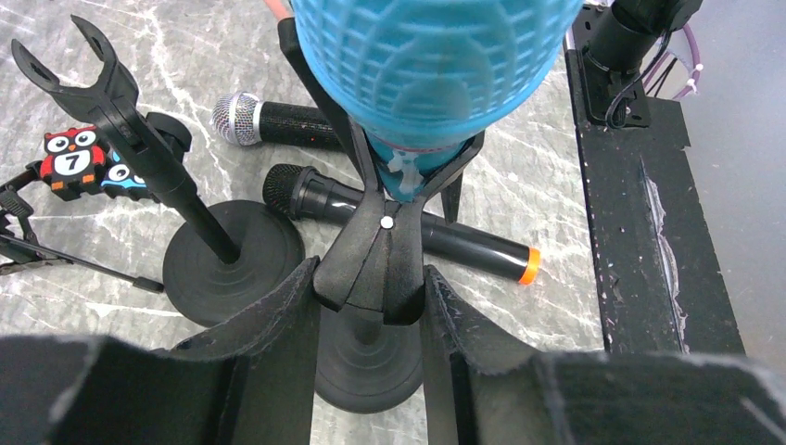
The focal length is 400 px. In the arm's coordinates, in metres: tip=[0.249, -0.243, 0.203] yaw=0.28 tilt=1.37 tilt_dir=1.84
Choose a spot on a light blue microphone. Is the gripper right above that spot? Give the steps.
Light blue microphone: at (440, 50)
Spot straight below the gripper: (375, 271)
Error right in the picture ≈ 0.011 m
Error up in the picture ≈ 0.002 m
Picture right, in the arm's axes = (cos(yaw), sin(yaw)) = (cos(0.28), sin(0.28)) = (0.961, 0.276)
Picture up, in the arm's axes = (-sin(yaw), cos(yaw)) = (-0.276, 0.961)
Move = error right × picture right + error up × picture up = 0.011 × (0.961, 0.276) + 0.002 × (-0.276, 0.961) = (0.010, 0.005) m
New position = tip + move = (0.249, -0.243) + (0.010, 0.005) = (0.259, -0.238) m
Distance to move = √(0.010² + 0.005²) = 0.011 m
Lined up (within 0.02 m)? 0.011 < 0.02, so yes
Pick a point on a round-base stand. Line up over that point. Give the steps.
Round-base stand: at (211, 287)
Spot straight below the gripper: (375, 271)
Error right in the picture ≈ -0.134 m
Error up in the picture ≈ 0.049 m, ignoring height (the point only appears below the landing spot because of the viewpoint)
Picture right, in the arm's axes = (cos(yaw), sin(yaw)) = (cos(0.28), sin(0.28)) = (0.961, 0.276)
Picture up, in the arm's axes = (-sin(yaw), cos(yaw)) = (-0.276, 0.961)
Move = error right × picture right + error up × picture up = -0.134 × (0.961, 0.276) + 0.049 × (-0.276, 0.961) = (-0.142, 0.010) m
New position = tip + move = (0.249, -0.243) + (-0.142, 0.010) = (0.107, -0.233) m
Distance to move = √((-0.142)² + 0.010²) = 0.142 m
Lined up before moving (within 0.02 m)? 0.142 ≥ 0.02, so no
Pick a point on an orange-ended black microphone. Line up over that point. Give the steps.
Orange-ended black microphone: at (301, 194)
Spot straight below the gripper: (375, 271)
Error right in the picture ≈ -0.066 m
Error up in the picture ≈ 0.122 m
Picture right, in the arm's axes = (cos(yaw), sin(yaw)) = (cos(0.28), sin(0.28)) = (0.961, 0.276)
Picture up, in the arm's axes = (-sin(yaw), cos(yaw)) = (-0.276, 0.961)
Move = error right × picture right + error up × picture up = -0.066 × (0.961, 0.276) + 0.122 × (-0.276, 0.961) = (-0.097, 0.099) m
New position = tip + move = (0.249, -0.243) + (-0.097, 0.099) = (0.152, -0.144) m
Distance to move = √((-0.097)² + 0.099²) = 0.139 m
Lined up before moving (within 0.02 m)? 0.139 ≥ 0.02, so no
